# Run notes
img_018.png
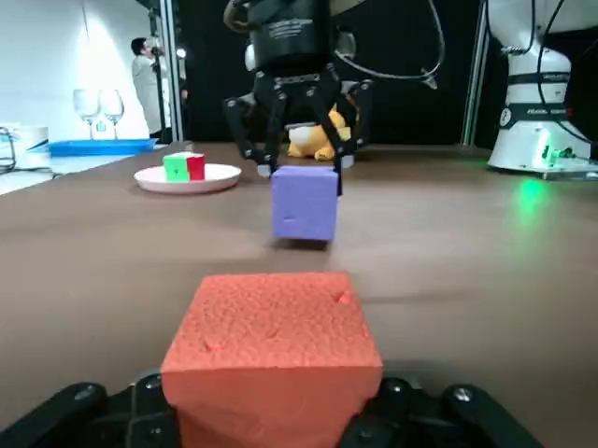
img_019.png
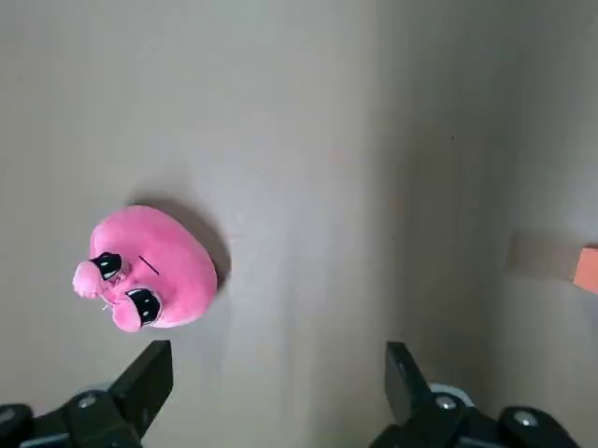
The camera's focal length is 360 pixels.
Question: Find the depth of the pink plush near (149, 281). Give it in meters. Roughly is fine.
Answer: approximately 0.47 m

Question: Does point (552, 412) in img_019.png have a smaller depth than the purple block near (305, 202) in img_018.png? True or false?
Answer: false

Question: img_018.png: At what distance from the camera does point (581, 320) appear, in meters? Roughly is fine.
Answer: approximately 0.24 m

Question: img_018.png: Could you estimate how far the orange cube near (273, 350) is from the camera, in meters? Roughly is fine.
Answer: approximately 0.10 m

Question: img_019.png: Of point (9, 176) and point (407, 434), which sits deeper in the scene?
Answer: point (9, 176)

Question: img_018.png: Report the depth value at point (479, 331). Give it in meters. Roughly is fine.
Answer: approximately 0.23 m

